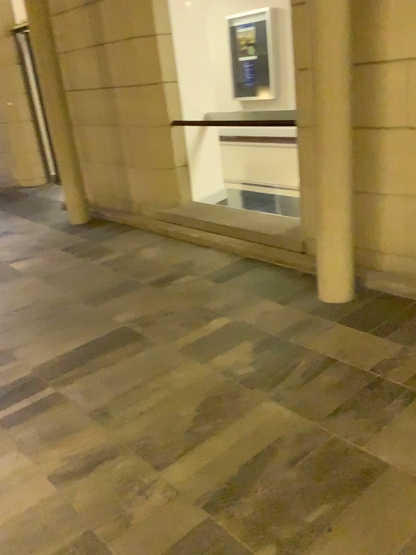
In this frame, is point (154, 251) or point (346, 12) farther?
point (154, 251)

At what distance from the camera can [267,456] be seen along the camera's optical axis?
200 centimetres

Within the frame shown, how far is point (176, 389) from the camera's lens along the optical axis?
8.16 feet

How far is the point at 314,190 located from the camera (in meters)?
3.10

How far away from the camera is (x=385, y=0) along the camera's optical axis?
9.46 feet

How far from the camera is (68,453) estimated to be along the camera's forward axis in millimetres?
2154

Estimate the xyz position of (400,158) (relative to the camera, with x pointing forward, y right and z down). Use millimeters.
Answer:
(3128, 1159, -718)

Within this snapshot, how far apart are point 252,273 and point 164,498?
210 centimetres

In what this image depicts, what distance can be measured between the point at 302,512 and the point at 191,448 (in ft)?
1.72

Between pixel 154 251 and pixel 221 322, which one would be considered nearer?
pixel 221 322

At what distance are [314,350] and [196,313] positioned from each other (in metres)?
0.84

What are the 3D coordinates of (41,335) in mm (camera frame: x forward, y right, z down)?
(3199, -1014, 352)

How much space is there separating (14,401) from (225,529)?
1317 mm

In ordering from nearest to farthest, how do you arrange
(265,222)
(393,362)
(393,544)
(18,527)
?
(393,544)
(18,527)
(393,362)
(265,222)

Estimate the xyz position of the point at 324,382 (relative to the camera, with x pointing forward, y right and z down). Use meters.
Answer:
(2.41, 0.53, 0.48)

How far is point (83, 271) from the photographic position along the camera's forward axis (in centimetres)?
416

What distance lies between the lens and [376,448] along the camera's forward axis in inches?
77.7

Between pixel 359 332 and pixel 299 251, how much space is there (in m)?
1.18

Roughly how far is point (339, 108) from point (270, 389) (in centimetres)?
149

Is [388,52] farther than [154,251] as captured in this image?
No

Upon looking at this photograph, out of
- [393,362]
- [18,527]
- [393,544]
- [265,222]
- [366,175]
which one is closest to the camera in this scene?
[393,544]

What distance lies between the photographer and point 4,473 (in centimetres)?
209

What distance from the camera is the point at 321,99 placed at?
2.71 m
